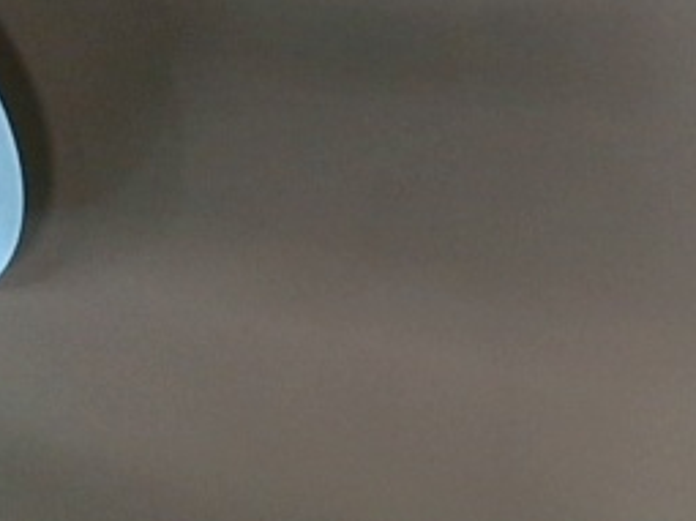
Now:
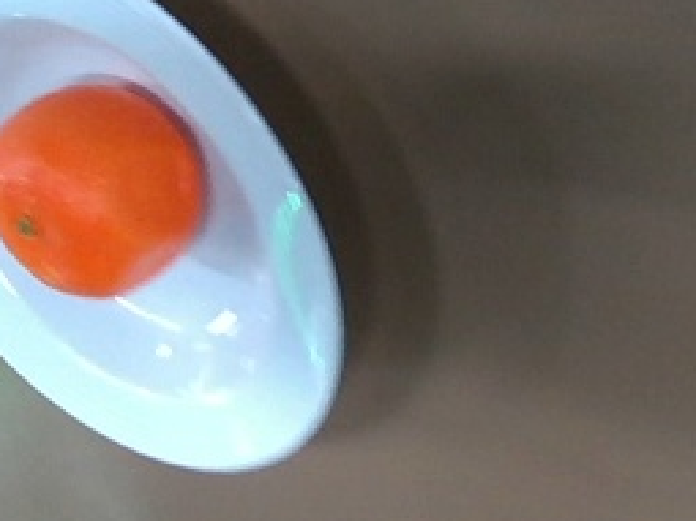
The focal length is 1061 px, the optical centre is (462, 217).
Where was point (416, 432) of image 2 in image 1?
[99, 263]
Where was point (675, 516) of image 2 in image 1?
[277, 298]
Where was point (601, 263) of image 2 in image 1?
[198, 111]
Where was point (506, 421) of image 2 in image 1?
[158, 243]
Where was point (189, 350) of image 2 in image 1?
out of view
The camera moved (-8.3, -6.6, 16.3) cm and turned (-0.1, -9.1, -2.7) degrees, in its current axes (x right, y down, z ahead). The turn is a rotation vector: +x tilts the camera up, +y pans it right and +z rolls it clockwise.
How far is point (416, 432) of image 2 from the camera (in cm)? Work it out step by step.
Same point in image 1: (99, 263)
Lens distortion: small
Corrected for the turn = (99, 263) rotated by (0.1, 9.1, 2.7) degrees = (277, 247)
Parallax in y = 247 − 432 = -185 px
Pixels from centre = 247 − 217 = 30 px
Depth = (focal length × move down − pixels from centre × move ahead) / parallax = (1061 × (-6.6) − 30 × 16.3) / (-185) = (-7002.6 − 489) / (-185) = -7491.6 / (-185) = 40.5 cm
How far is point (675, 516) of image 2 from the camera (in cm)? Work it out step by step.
Same point in image 1: (277, 298)
Lens distortion: small
Corrected for the turn = (277, 298) rotated by (0.1, 9.1, 2.7) degrees = (444, 290)
Parallax in x = 444 − 675 = -231 px
Pixels from centre = 444 − 462 = -18 px
Depth = (focal length × move right − pixels from centre × move ahead) / parallax = (1061 × (-8.3) − (-18) × 16.3) / (-231) = (-8806.3 − (-293.4)) / (-231) = -8512.9 / (-231) = 36.9 cm
